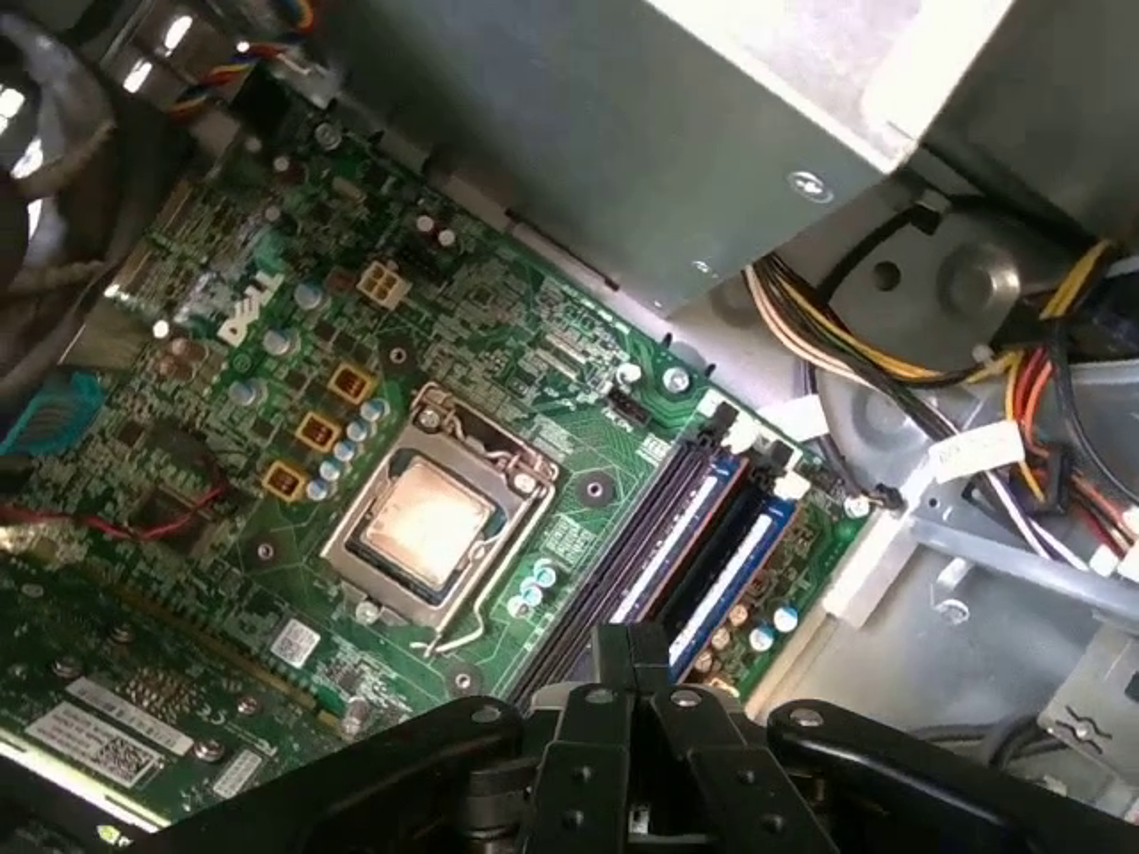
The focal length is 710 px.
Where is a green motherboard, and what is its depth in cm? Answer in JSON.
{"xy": [210, 630], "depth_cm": 22.3}
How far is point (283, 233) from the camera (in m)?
0.216
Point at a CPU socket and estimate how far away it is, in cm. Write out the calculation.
Position in the image: (445, 515)
Endpoints: (382, 604), (499, 425)
Apparent size = sqrt((499 - 382)^2 + (604 - 425)^2) = 214 px
True size: about 6.7 cm
Depth = focal length * true size / apparent size = 710 * 6.7 / 214 = 22.2 cm
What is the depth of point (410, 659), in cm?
22.6
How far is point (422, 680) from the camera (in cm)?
22.6
